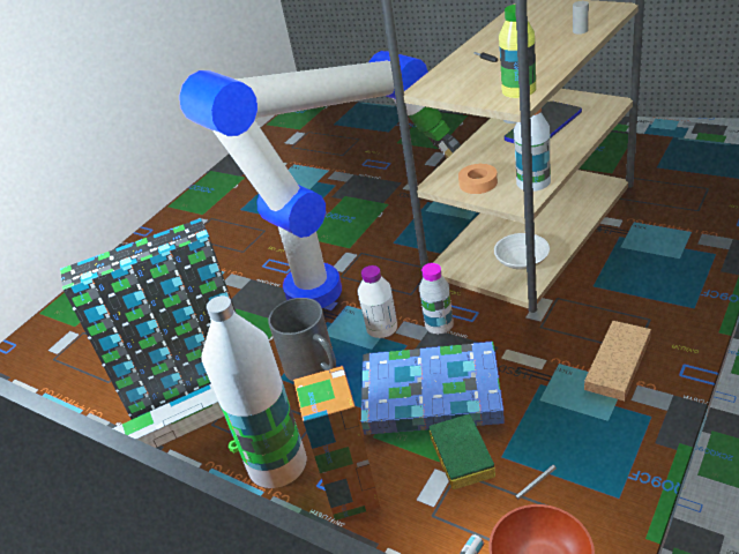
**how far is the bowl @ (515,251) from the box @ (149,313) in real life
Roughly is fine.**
approx. 2 ft

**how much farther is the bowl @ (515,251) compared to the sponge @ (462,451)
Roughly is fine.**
approx. 1 ft

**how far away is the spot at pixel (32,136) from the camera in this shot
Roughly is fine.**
approx. 5 ft

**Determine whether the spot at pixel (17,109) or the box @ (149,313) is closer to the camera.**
the box @ (149,313)

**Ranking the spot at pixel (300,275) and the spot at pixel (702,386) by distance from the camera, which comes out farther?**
the spot at pixel (300,275)

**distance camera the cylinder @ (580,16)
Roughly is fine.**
approx. 4 ft

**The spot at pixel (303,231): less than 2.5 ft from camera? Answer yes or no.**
no

